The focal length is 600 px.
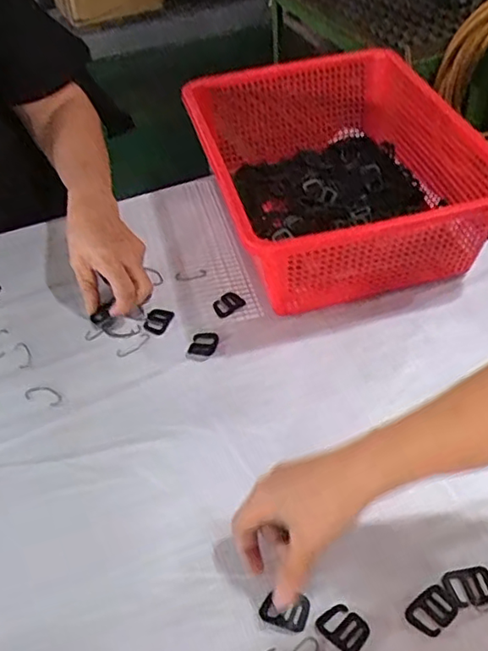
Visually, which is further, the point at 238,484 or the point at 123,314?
the point at 123,314

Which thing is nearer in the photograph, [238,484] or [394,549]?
[394,549]

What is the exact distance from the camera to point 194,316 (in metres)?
0.635

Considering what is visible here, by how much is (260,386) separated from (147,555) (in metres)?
0.186

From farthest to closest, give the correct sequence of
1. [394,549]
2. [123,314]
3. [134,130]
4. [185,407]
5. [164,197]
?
[134,130] → [164,197] → [123,314] → [185,407] → [394,549]

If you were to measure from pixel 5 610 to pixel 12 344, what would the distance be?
0.900 feet

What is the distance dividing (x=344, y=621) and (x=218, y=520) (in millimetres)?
122

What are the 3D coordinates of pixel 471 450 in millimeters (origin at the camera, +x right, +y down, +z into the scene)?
(134, 74, 343)

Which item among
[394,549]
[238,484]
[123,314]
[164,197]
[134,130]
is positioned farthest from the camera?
[134,130]

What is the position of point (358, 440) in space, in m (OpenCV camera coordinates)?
(0.075, 0.076, 0.384)

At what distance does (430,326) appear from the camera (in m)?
0.591

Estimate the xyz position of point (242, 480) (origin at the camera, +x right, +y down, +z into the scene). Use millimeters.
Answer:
(-1, 130, 494)

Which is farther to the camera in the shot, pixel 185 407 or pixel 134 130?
pixel 134 130

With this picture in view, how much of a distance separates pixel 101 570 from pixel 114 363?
20.9 cm

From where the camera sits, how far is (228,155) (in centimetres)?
81.2

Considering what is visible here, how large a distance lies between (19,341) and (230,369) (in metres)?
0.224

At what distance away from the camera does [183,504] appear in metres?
0.486

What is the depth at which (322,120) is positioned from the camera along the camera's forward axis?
82.3 centimetres

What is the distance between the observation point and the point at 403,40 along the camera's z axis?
136.9 cm

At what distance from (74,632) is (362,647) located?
0.665 ft

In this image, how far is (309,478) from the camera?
38.8cm

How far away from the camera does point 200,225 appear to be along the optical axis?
0.734 m

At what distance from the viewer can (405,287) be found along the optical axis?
0.629 metres
